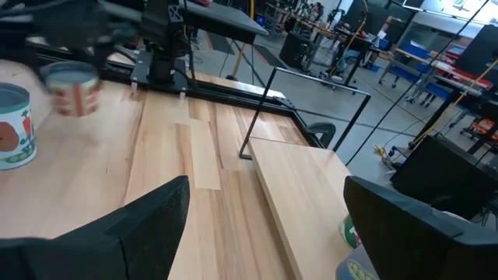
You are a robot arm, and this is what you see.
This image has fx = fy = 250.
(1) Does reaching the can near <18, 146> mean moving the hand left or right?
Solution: Looks like left.
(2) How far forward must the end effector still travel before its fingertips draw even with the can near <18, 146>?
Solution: 7.4 inches more.
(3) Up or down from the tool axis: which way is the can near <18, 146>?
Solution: Move the gripper down.
